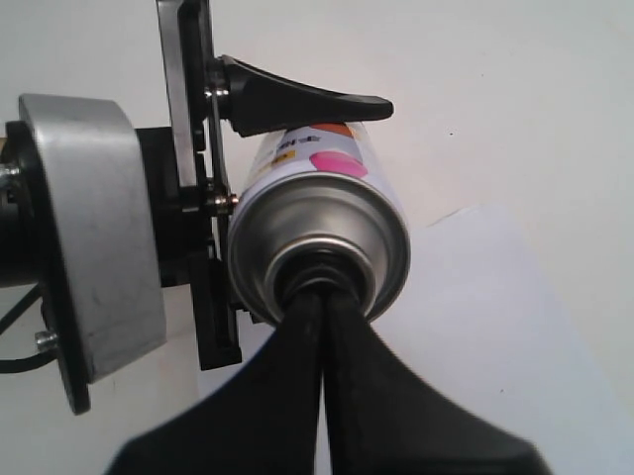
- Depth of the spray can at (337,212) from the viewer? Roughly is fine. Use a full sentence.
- From where the picture was taken, the spray can at (337,212) is about 148 mm away.
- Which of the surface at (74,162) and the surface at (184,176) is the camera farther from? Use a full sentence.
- Seen from the camera, of the surface at (74,162) and the surface at (184,176) the further one is the surface at (184,176).
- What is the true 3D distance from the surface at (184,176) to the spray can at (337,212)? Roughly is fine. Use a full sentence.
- The real-world distance between the surface at (184,176) and the spray can at (337,212) is approximately 69 mm.
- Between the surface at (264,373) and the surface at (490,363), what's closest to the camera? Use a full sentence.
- Out of the surface at (264,373) and the surface at (490,363), closest to the camera is the surface at (264,373).
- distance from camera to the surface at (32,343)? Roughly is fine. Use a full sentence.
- As far as I can tell, the surface at (32,343) is 349 mm from the camera.
